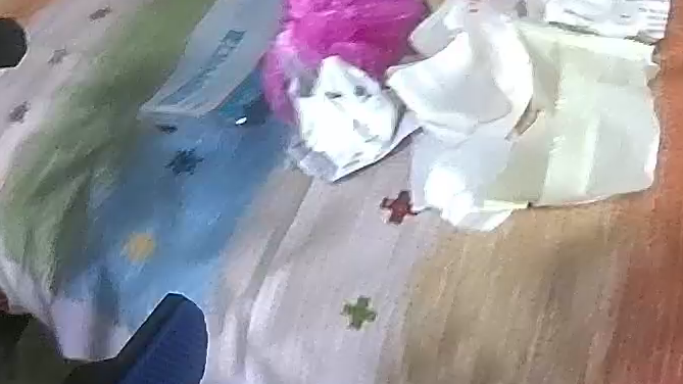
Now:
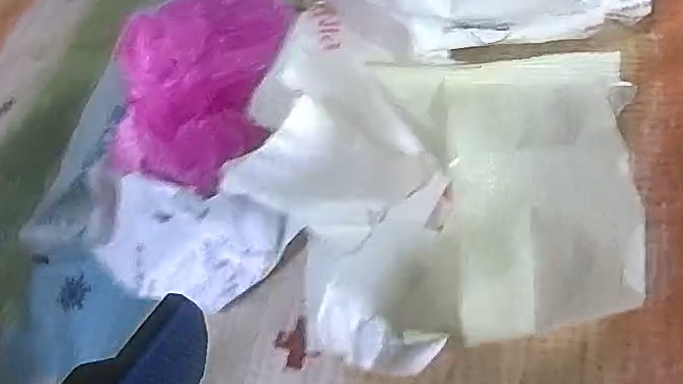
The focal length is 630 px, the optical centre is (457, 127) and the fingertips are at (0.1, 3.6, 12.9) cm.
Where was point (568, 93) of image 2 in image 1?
[626, 61]
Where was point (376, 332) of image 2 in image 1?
[465, 200]
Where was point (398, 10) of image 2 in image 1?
out of view
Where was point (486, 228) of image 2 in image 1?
[573, 123]
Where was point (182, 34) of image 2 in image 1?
out of view
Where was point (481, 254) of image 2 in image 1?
[567, 139]
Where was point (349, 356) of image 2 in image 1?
[444, 214]
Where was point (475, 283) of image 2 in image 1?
[559, 157]
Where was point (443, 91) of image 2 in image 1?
[558, 44]
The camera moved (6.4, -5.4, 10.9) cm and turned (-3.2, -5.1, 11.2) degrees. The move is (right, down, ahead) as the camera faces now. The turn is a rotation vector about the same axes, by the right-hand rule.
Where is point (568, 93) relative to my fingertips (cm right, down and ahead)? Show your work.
Same point in image 1: (626, 61)
Lens distortion: small
With the camera's turn undone = (626, 61) rotated by (3.2, 5.1, -11.2) degrees = (669, -15)
Disparity in y = -15 - 93 = -108 px
Pixels from centre = -15 - 127 = -142 px
Depth = (focal length * move down - pixels from centre * move ahead) / disparity = (630 * (-5.4) - (-142) * 10.9) / (-108) = (-3402 - (-1547.8)) / (-108) = -1854.2 / (-108) = 17.2 cm
Right of the camera = (x - centre x) * depth / focal length = (568 - 457) * 17.2 / 630 = 3.0 cm
Down from the camera = (y - centre y) * depth / focal length = (93 - 127) * 17.2 / 630 = -0.9 cm
Offset = (right, down, depth) - fingertips = (3.0, -0.9, 17.2) - (0.1, 3.6, 12.9) = (2.9, -4.5, 4.3) cm
Between the fingers? no
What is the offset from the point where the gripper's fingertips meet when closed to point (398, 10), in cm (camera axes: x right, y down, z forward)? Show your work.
Same point in image 1: out of view, so can't triangulate
Depth ~ 17.3 cm
Right of the camera = (x - centre x) * depth / focal length = (398 - 457) * 17.3 / 630 = -1.6 cm
Down from the camera = (y - centre y) * depth / focal length = (10 - 127) * 17.3 / 630 = -3.2 cm
Offset = (right, down, depth) - fingertips = (-1.6, -3.2, 17.3) - (0.1, 3.6, 12.9) = (-1.7, -6.8, 4.4) cm
Between the fingers? no
